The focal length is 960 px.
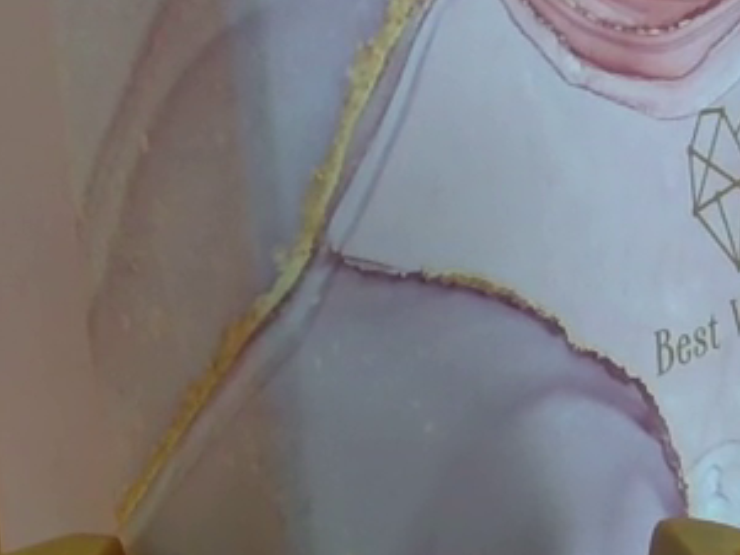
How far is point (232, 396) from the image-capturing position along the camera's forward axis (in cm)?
7.7

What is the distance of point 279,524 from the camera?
77mm

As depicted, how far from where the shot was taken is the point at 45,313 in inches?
3.95

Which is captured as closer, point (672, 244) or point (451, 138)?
point (451, 138)

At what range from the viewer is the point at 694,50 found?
0.365ft

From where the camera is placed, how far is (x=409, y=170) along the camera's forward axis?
3.20 inches

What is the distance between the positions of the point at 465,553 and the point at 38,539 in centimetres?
5.3

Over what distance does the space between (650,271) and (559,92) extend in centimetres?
2.6

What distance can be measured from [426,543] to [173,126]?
42 millimetres

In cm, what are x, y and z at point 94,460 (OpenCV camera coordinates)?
(-2.7, 1.8, 9.6)

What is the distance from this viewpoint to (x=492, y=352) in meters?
0.090

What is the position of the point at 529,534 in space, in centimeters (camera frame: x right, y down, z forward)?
(1.6, 2.5, 9.5)

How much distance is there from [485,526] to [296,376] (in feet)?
0.088

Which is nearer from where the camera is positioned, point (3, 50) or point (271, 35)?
point (271, 35)

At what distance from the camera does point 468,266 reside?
0.087 metres

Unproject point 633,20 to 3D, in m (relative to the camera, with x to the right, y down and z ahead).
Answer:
(0.029, -0.028, 0.103)

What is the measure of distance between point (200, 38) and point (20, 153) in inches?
1.38

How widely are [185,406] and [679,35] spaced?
70 millimetres

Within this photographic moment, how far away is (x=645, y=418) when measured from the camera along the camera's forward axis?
108 millimetres

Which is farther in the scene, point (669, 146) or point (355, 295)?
point (669, 146)

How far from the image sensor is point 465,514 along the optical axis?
88 millimetres
